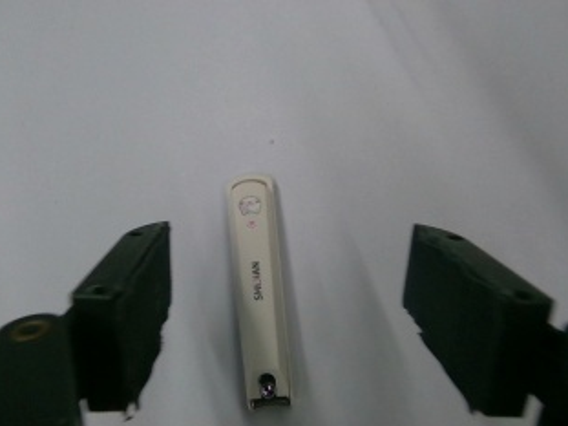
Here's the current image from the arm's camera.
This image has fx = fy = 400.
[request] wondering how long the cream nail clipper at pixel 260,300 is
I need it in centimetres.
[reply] 7.1
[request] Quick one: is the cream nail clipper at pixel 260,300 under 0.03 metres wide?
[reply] yes
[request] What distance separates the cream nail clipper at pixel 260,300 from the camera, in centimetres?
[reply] 12.1
